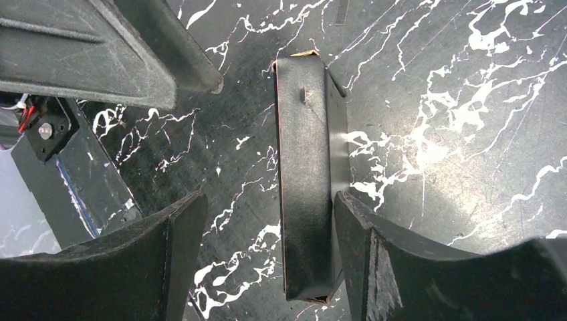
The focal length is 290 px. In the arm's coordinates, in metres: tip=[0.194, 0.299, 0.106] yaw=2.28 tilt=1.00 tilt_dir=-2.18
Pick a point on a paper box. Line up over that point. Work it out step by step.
Paper box: pixel (304, 180)
Where the gripper would land: (313, 193)
Offset right in the picture ≈ 0.019 m, after correcting for the viewing angle (in raw pixels, the point is left of the landing spot)
Offset up in the picture ≈ 0.009 m
Picture right, in the arm's axes = (cos(yaw), sin(yaw)) = (cos(2.28), sin(2.28)) = (-0.651, 0.759)
Picture up, in the arm's axes = (-sin(yaw), cos(yaw)) = (-0.759, -0.651)
Move = offset right × picture right + offset up × picture up = 0.019 × (-0.651, 0.759) + 0.009 × (-0.759, -0.651) = (-0.019, 0.009) m
Target = tip + move = (0.194, 0.299) + (-0.019, 0.009) = (0.175, 0.308) m
Length of the move = √((-0.019)² + 0.009²) = 0.021 m
Lined up already (within 0.02 m)? 0.021 ≥ 0.02, so no
